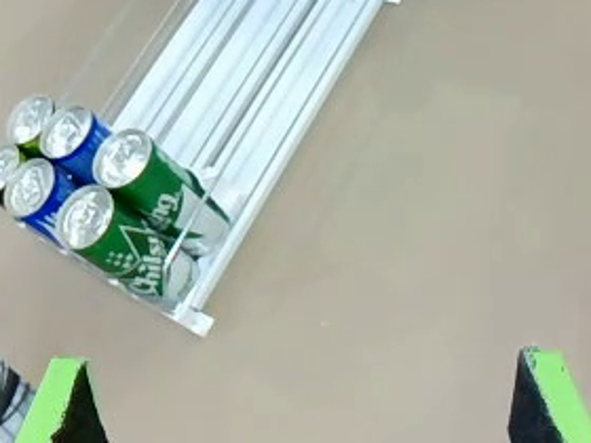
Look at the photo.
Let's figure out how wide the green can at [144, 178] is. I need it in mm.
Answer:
approx. 47 millimeters
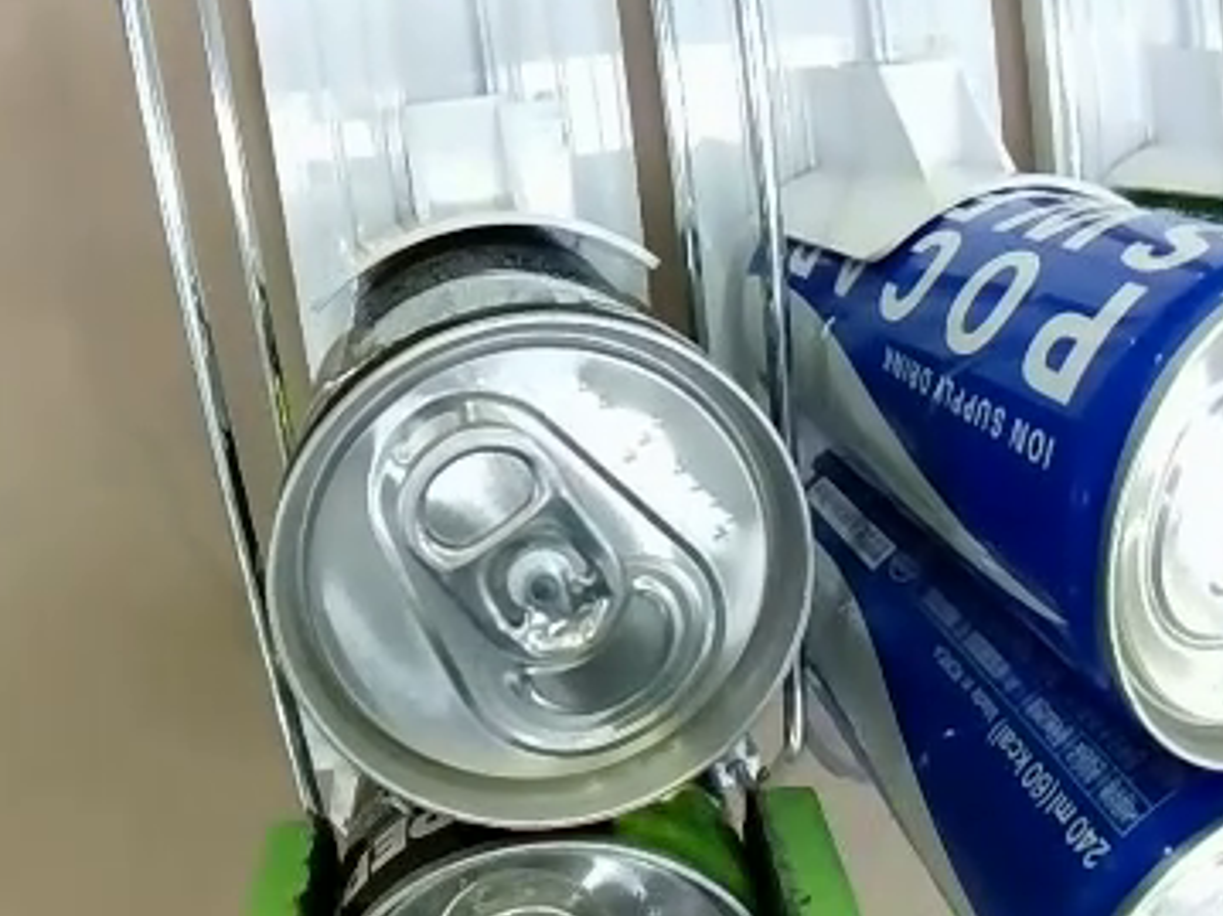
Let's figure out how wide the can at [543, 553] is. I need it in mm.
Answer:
approx. 51 millimeters
